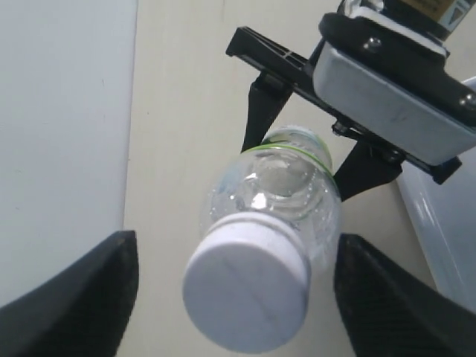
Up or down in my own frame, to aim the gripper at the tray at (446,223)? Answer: down
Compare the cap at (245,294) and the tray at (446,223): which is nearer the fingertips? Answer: the cap
